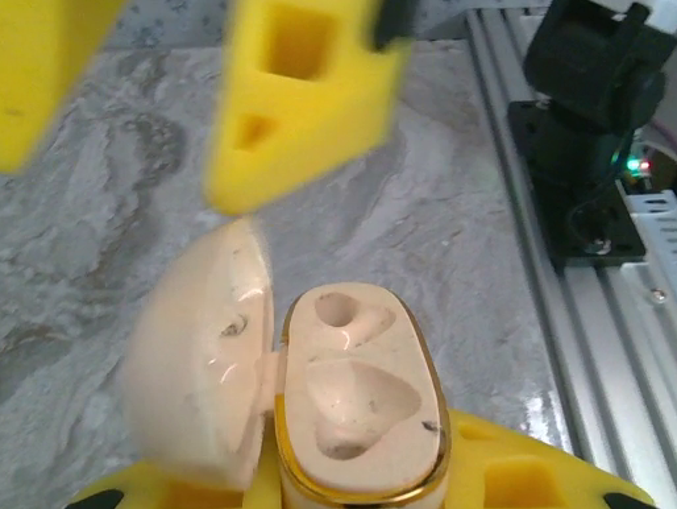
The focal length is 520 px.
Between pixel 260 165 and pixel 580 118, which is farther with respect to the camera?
pixel 580 118

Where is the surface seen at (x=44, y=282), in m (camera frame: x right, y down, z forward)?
(-0.224, 0.021, 0.398)

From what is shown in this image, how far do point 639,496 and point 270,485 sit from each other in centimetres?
4.4

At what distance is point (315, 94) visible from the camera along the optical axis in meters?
0.076

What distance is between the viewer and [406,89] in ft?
1.766

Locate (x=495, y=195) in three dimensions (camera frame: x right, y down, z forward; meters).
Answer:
(0.132, -0.049, 0.430)

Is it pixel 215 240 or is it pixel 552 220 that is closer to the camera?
pixel 215 240

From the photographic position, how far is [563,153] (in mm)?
398

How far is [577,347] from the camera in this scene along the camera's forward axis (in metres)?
0.336

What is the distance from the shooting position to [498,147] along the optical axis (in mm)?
471

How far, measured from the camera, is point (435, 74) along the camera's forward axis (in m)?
0.554

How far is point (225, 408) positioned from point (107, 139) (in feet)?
1.684

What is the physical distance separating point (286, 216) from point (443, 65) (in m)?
0.276

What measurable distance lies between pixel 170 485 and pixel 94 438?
294mm

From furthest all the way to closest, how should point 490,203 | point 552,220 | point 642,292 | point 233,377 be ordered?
1. point 490,203
2. point 552,220
3. point 642,292
4. point 233,377

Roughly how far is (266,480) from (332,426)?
0.010 m

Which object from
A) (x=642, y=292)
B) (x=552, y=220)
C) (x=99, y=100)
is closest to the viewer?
(x=642, y=292)

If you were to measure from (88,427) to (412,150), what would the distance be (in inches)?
13.21

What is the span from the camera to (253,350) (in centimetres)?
7.4

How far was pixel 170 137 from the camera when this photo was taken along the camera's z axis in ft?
1.659

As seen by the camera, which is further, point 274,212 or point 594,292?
point 274,212

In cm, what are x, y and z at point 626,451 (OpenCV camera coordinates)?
(16.5, 11.3, 29.1)

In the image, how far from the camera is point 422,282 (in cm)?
37.7
